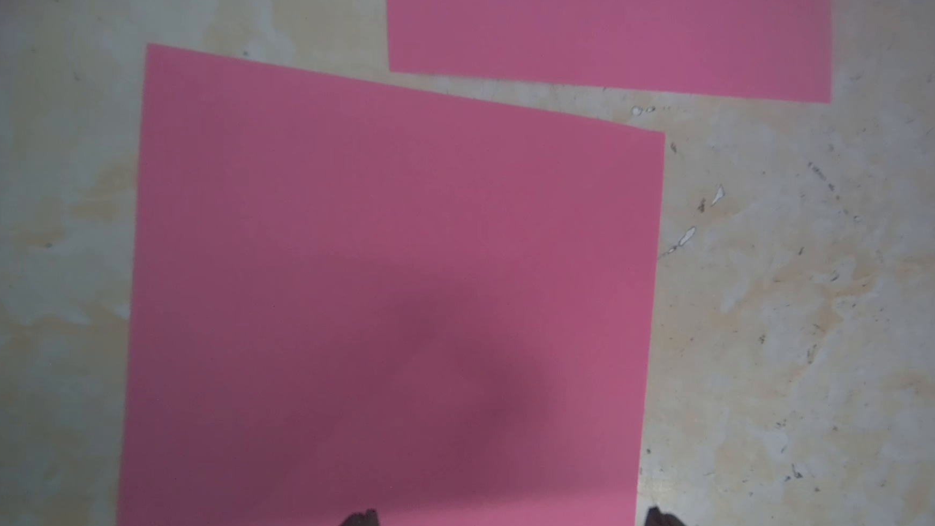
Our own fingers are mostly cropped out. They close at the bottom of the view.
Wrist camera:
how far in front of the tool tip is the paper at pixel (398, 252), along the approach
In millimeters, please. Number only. 64
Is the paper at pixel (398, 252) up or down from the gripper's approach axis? up
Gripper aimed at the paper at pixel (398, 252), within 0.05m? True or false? false
